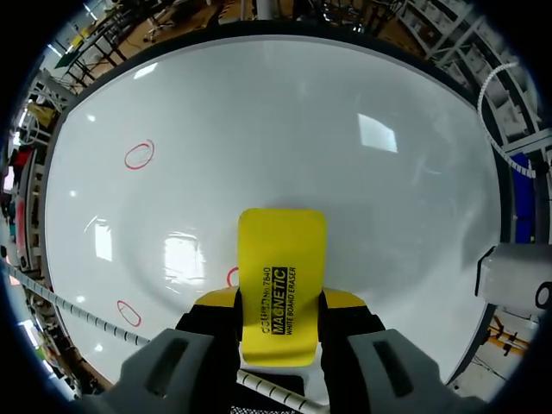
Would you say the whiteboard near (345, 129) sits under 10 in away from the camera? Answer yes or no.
Yes
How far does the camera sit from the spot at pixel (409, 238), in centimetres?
Estimated at 12.4 cm.
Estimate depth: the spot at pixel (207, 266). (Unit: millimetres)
Roughly 122 mm.
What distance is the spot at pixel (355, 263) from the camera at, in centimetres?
About 12.3 cm from the camera.
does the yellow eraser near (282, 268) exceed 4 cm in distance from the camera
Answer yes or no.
Yes
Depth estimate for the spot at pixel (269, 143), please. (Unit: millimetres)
128 mm.
